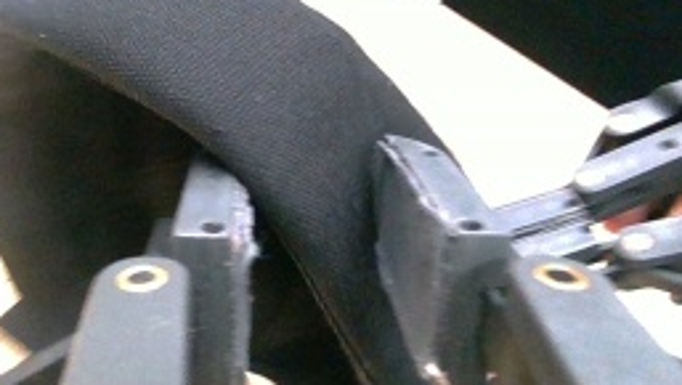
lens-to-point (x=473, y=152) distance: 17 inches
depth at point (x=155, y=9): 4 inches
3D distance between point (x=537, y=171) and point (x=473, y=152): 2 inches
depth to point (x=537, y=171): 18 inches
